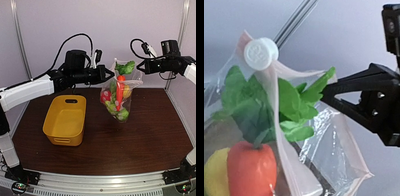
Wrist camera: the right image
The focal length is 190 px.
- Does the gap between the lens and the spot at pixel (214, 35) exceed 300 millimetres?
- yes
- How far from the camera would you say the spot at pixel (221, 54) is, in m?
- 0.570 metres
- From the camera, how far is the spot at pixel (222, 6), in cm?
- 43.5 centimetres
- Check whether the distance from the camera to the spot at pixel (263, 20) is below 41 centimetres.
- no
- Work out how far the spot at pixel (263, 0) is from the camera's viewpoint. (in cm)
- 51.8 centimetres
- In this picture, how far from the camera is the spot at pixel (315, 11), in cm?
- 64.9 centimetres
